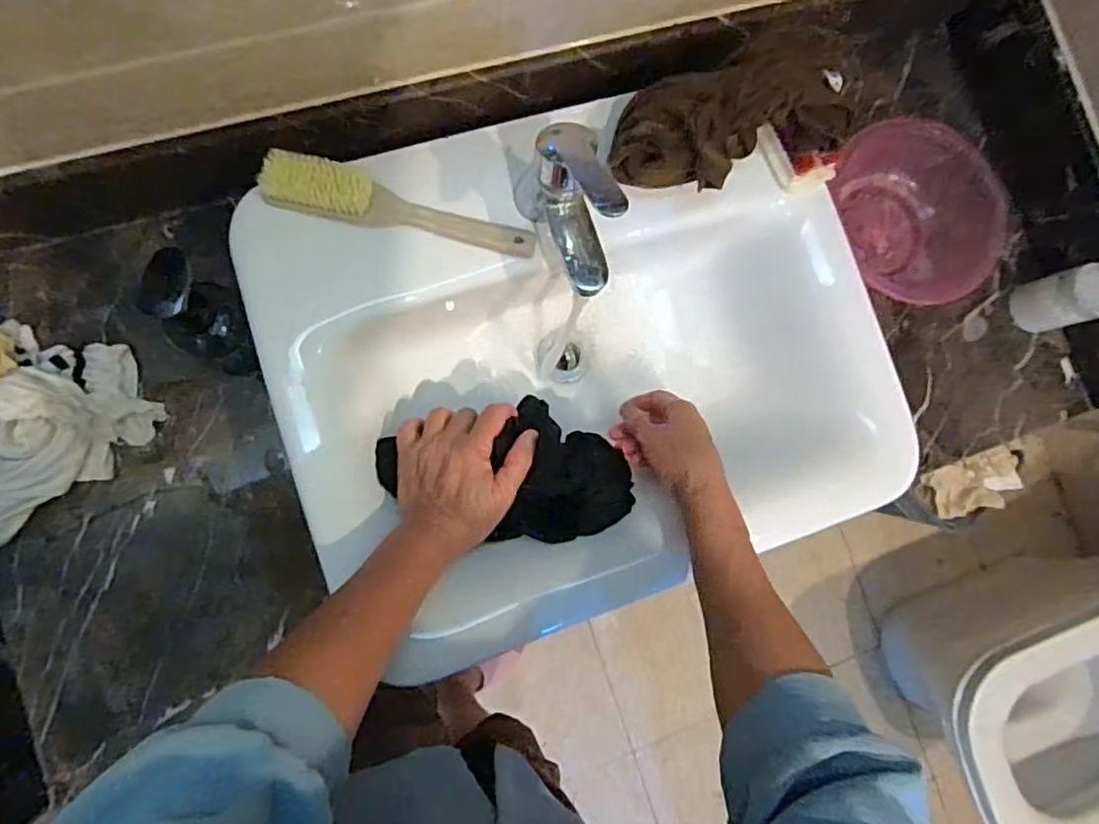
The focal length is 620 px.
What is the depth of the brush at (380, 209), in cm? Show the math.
Opposite edges: (259, 174), (535, 236)
Physical size across the view ≈ 23.9 cm
Size in the image = √((535 − 259)² + (236 − 174)²) = 283 px
Distance from the camera = focal length × physical size ÷ size in the image = 620 × 23.9 ÷ 283 = 52.4 cm
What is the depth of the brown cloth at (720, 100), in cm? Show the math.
Opposite edges: (608, 156), (861, 73)
Physical size across the view ≈ 22.5 cm
Size in the image = √((861 − 608)² + (156 − 73)²) = 266 px
Distance from the camera = focal length × physical size ÷ size in the image = 620 × 22.5 ÷ 266 = 52.4 cm
